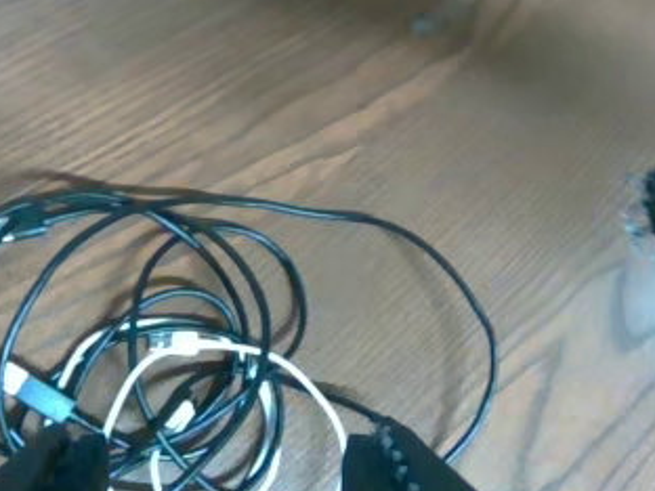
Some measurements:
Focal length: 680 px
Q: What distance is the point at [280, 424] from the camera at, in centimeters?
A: 37.2 cm
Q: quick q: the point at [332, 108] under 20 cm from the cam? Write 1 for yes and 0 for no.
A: 0
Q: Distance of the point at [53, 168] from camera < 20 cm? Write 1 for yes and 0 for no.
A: 0
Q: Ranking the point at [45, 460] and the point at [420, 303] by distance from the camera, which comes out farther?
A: the point at [420, 303]
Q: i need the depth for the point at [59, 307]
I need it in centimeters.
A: 34.4 cm
